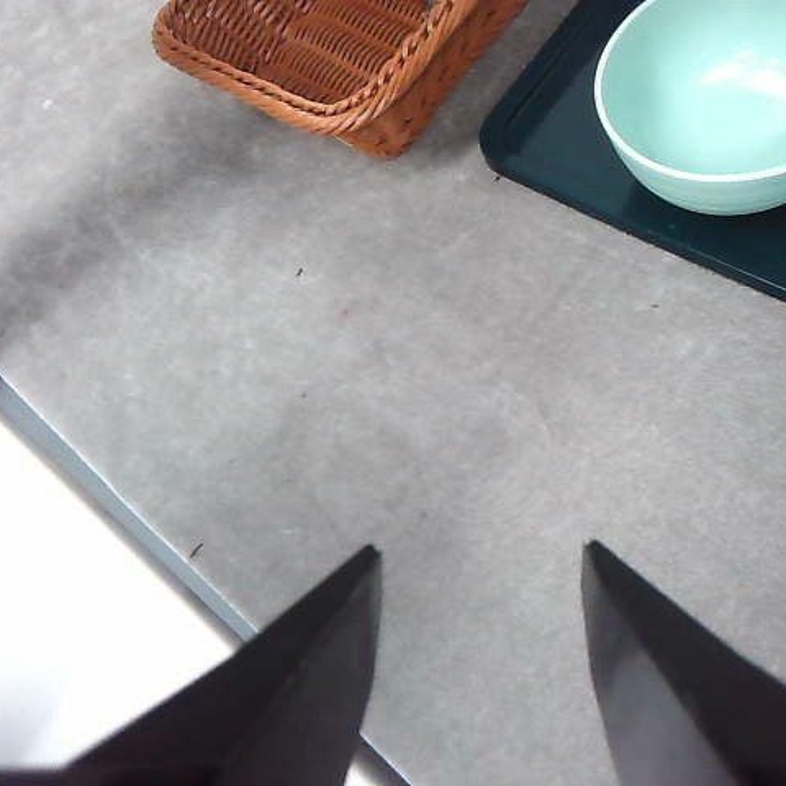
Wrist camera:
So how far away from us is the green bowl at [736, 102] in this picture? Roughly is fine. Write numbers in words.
three hundred sixty-four millimetres
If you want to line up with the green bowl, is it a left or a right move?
right
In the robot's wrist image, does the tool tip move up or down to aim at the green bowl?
up
